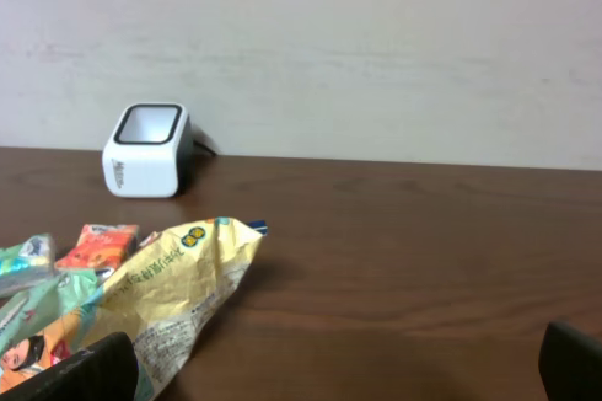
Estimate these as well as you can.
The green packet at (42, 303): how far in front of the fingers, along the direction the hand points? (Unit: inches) About 6.1 inches.
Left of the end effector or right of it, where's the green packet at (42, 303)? Left.
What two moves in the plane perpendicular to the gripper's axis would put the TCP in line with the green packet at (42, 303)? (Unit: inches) Left by 8.0 inches, down by 3.8 inches.
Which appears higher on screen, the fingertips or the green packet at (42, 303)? The green packet at (42, 303).
